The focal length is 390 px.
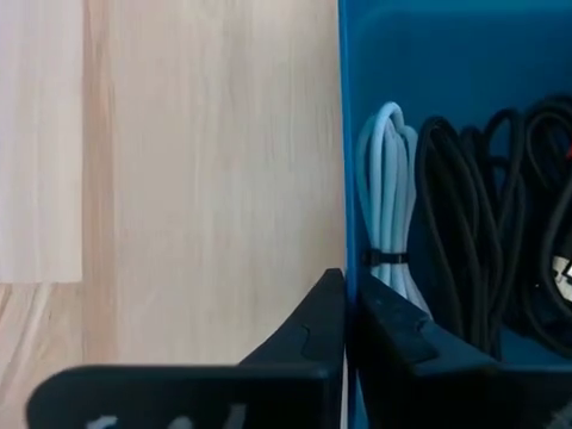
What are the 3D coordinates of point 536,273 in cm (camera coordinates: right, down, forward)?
(7.9, 1.9, 11.5)

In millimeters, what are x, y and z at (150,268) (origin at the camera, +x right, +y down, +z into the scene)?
(-54, 22, 160)

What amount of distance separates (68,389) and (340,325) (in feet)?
0.150

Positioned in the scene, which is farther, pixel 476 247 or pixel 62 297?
pixel 62 297

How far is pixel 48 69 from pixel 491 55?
18.2 cm

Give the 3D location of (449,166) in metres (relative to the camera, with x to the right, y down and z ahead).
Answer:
(0.057, -0.017, 0.131)

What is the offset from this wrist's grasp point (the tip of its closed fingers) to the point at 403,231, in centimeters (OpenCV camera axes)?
(1.9, -1.4, 1.5)

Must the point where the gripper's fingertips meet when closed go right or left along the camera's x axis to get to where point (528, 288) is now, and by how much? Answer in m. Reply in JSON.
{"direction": "right", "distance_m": 0.063}

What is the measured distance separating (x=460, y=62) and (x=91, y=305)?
176 millimetres

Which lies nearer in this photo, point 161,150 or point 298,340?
point 298,340

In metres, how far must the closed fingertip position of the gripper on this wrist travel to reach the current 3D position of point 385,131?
0.049

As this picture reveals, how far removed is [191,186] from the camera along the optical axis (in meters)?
0.160

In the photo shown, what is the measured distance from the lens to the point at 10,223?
169mm

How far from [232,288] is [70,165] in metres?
0.086

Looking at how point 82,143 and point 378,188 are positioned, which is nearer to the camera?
point 378,188

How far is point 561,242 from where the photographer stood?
4.47 inches

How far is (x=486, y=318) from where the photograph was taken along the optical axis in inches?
4.81

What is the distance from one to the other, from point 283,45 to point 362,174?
0.229 ft

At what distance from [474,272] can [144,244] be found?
0.125 meters

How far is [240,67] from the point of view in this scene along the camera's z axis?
160 mm

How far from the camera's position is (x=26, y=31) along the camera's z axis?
17.3cm

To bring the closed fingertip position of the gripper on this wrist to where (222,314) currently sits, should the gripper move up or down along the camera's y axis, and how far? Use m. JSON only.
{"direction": "down", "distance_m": 0.020}

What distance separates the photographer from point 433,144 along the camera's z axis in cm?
13.2

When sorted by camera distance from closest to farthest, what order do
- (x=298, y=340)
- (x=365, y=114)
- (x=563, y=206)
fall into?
1. (x=298, y=340)
2. (x=563, y=206)
3. (x=365, y=114)

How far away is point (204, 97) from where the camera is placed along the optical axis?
0.161 m

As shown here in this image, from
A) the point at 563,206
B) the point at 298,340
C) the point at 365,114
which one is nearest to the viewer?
the point at 298,340

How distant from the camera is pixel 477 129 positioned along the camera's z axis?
140 millimetres
